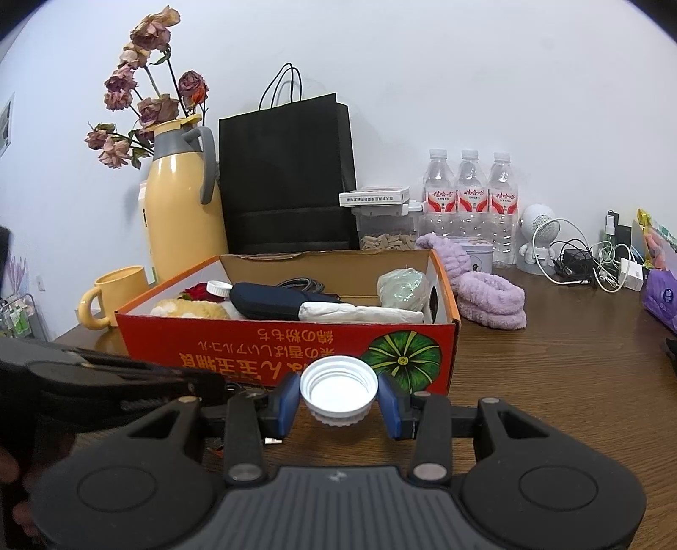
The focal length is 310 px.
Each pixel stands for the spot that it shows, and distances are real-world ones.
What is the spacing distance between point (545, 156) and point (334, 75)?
1.513 ft

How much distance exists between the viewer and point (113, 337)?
1.249ft

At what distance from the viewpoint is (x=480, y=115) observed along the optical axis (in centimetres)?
48.9

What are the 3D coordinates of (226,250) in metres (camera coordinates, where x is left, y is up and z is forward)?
(0.197, 0.096, 0.518)

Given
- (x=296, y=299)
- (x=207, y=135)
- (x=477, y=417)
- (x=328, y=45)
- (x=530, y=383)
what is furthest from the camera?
(x=328, y=45)

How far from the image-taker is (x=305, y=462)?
18.9 cm

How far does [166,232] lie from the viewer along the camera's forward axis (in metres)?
0.44

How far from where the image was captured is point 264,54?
0.52m

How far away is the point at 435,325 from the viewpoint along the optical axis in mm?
205

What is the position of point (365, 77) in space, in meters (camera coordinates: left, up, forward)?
(-0.052, 0.457, 0.510)

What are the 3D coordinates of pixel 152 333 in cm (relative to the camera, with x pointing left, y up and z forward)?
(17.7, -2.6, 26.1)

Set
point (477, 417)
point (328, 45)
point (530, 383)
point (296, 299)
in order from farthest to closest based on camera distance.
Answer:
point (328, 45)
point (296, 299)
point (530, 383)
point (477, 417)

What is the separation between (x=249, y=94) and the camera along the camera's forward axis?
56.7 cm

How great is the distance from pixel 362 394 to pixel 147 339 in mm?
238

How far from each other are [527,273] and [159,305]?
59.4cm

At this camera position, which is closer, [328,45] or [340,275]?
[340,275]

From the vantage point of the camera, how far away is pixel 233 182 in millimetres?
552

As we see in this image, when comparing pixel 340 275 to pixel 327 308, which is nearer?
pixel 327 308

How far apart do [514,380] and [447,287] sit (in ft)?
0.34

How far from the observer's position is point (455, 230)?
1.798 feet

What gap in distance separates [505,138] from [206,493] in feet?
2.22

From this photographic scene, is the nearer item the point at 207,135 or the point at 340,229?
the point at 207,135

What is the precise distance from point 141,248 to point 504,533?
3.280 feet
